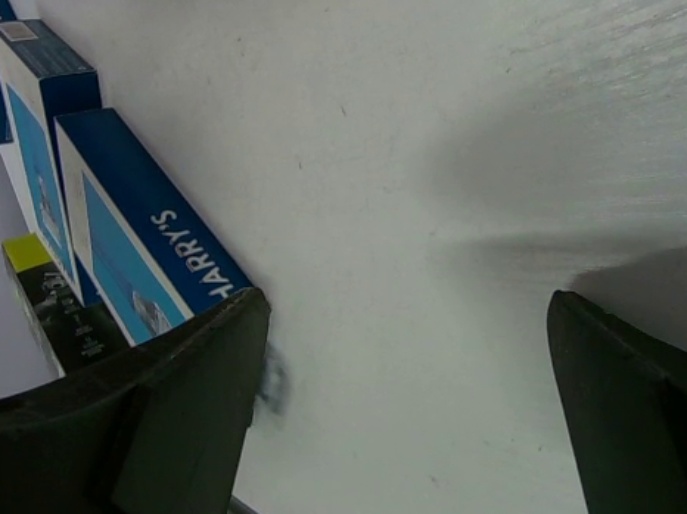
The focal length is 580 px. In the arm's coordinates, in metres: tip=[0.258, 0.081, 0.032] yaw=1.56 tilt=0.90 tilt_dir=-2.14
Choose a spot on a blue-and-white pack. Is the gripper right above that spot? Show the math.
Blue-and-white pack: at (161, 268)
Going straight down, the gripper lands at: (473, 254)
Error right in the picture ≈ -0.166 m
Error up in the picture ≈ -0.062 m
Picture right, in the arm's axes = (cos(yaw), sin(yaw)) = (cos(1.56), sin(1.56)) = (0.011, 1.000)
Picture up, in the arm's axes = (-sin(yaw), cos(yaw)) = (-1.000, 0.011)
Move = error right × picture right + error up × picture up = -0.166 × (0.011, 1.000) + (-0.062) × (-1.000, 0.011) = (0.060, -0.167) m
New position = tip + move = (0.258, 0.081) + (0.060, -0.167) = (0.318, -0.086) m
Length of the move = √(0.060² + (-0.167)²) = 0.177 m
Lined up (within 0.02 m)? 0.177 ≥ 0.02, so no
